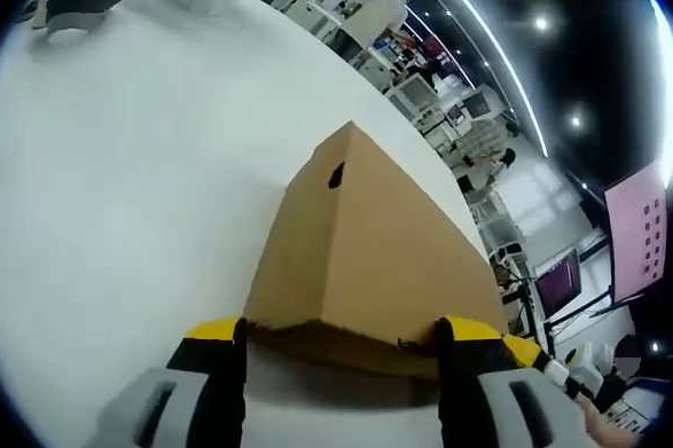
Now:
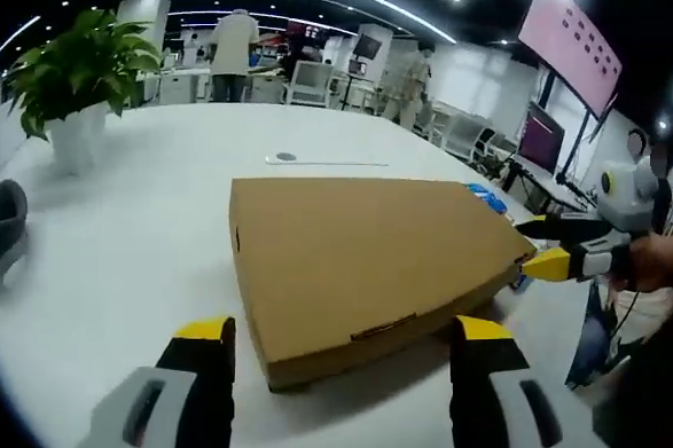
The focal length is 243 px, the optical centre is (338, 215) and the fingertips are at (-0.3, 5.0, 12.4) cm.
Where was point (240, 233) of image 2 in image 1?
[343, 172]
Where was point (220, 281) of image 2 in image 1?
[261, 196]
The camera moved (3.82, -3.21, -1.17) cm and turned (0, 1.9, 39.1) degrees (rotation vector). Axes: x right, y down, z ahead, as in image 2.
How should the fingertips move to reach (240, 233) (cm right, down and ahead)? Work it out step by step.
Same point in image 1: (343, 172)
Lens distortion: too large to triangulate
Depth by eye ≈ 13.5 cm
Right of the camera ≈ -5.8 cm
Down from the camera ≈ 1.1 cm
From the fingertips = (right, down, depth) - fingertips = (-5.8, 1.1, 13.5) - (-0.3, 5.0, 12.4) = (-5.5, -3.9, 1.1) cm
Is that point where the fingertips would close? no
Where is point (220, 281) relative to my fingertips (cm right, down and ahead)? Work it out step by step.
Same point in image 1: (261, 196)
Lens distortion: too large to triangulate
Depth by eye ≈ 20.8 cm
Right of the camera ≈ -11.3 cm
Down from the camera ≈ 6.4 cm
From the fingertips = (right, down, depth) - fingertips = (-11.3, 6.4, 20.8) - (-0.3, 5.0, 12.4) = (-11.0, 1.4, 8.4) cm
Is that point where the fingertips would close? no
